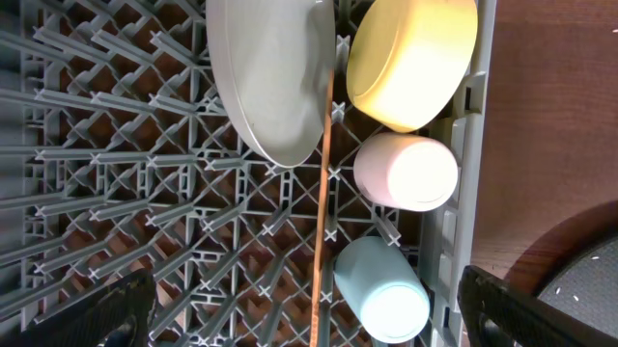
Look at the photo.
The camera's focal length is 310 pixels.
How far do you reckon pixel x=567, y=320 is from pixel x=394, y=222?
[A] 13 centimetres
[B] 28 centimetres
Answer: B
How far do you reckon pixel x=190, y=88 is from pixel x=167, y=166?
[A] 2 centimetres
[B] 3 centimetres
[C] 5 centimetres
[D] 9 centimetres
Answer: D
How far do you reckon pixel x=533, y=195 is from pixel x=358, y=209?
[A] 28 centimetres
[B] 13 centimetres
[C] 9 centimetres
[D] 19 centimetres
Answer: D
